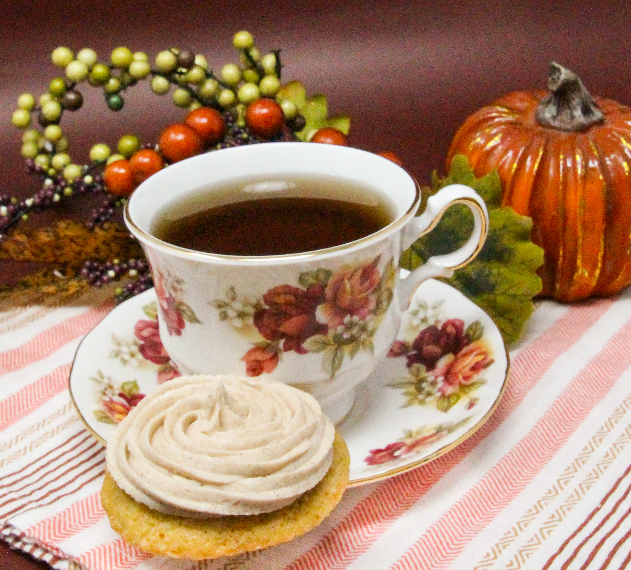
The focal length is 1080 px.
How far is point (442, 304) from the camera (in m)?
0.380
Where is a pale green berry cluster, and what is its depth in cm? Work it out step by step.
Position in the image: (130, 73)
Endpoints: (11, 121), (279, 63)
Span in the image = √((279 - 11)² + (121 - 63)²) = 274 px
Physical span ≈ 10.6 cm
Distance from the camera = focal length × physical span / span in the image = 1080 × 10.6 / 274 = 41.8 cm
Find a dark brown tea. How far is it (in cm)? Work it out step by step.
Position in the image: (274, 217)
Endpoints: (155, 225), (392, 208)
Span in the image = √((392 - 155)² + (225 - 208)²) = 238 px
Physical span ≈ 7.7 cm
Distance from the camera = focal length × physical span / span in the image = 1080 × 7.7 / 238 = 34.9 cm
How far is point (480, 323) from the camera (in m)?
0.365
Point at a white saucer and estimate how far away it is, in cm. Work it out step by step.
Position in the image: (378, 399)
Endpoints: (72, 370), (501, 389)
Span in the image = √((501 - 72)² + (389 - 370)²) = 429 px
Physical span ≈ 13.9 cm
Distance from the camera = focal length × physical span / span in the image = 1080 × 13.9 / 429 = 35.0 cm
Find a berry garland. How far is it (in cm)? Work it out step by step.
Position in the image: (136, 162)
Endpoints: (0, 197), (280, 75)
Span in the image = √((280 - 0)² + (197 - 75)²) = 305 px
Physical span ≈ 11.7 cm
Distance from the camera = focal length × physical span / span in the image = 1080 × 11.7 / 305 = 41.4 cm
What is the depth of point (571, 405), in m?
0.353
